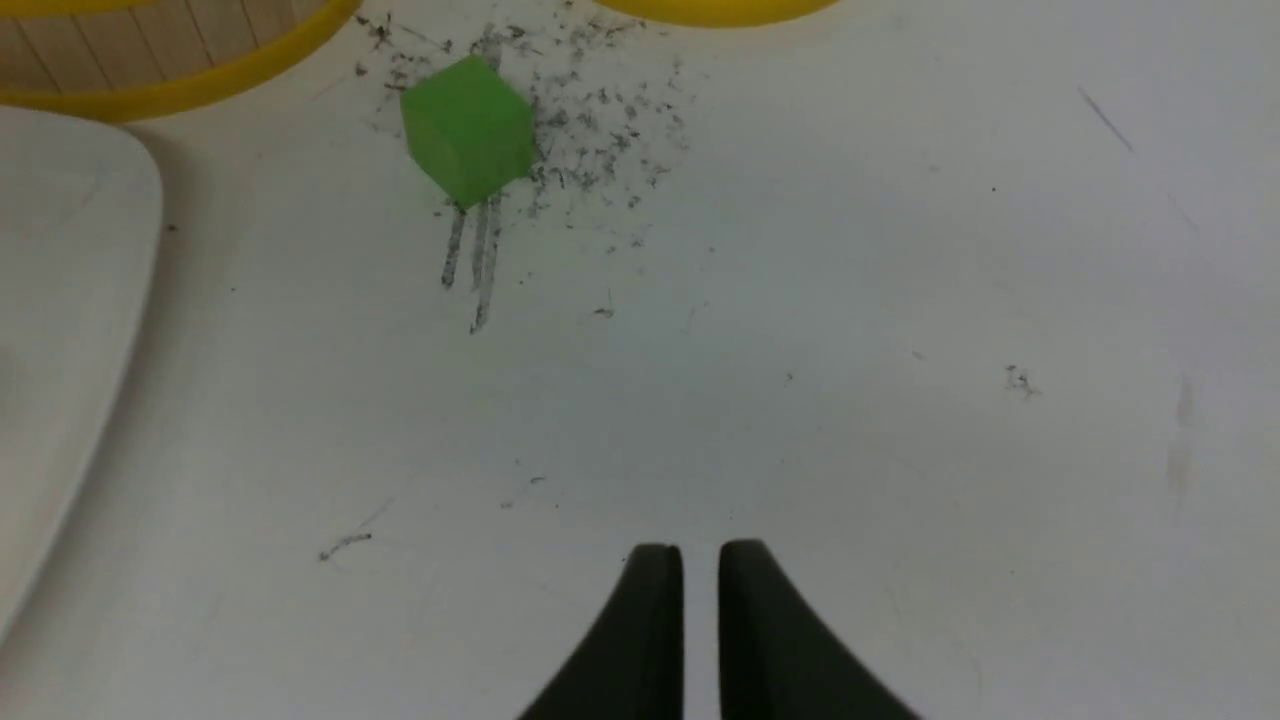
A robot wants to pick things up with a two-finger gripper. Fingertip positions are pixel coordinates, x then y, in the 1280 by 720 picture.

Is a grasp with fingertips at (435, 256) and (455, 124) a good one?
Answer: No

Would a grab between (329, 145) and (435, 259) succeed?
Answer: No

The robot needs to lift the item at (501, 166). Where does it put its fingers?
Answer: [[396, 109], [503, 217]]

